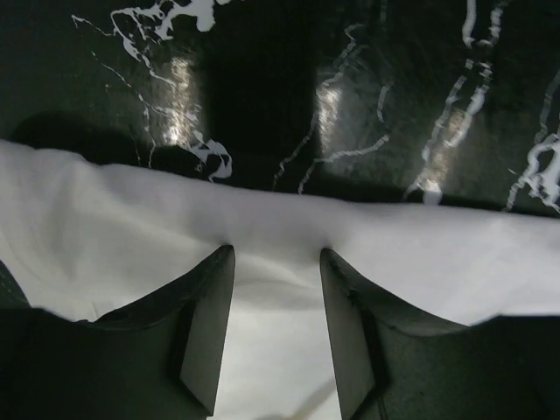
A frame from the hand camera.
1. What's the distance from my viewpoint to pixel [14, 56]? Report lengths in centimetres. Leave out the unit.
12.0
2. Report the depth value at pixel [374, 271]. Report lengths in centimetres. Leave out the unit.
16.3
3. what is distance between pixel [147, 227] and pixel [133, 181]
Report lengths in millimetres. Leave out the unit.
20
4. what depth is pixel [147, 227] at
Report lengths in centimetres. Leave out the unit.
14.3
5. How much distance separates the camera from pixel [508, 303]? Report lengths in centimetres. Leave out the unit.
17.8
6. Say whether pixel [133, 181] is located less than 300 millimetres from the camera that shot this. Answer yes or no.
yes
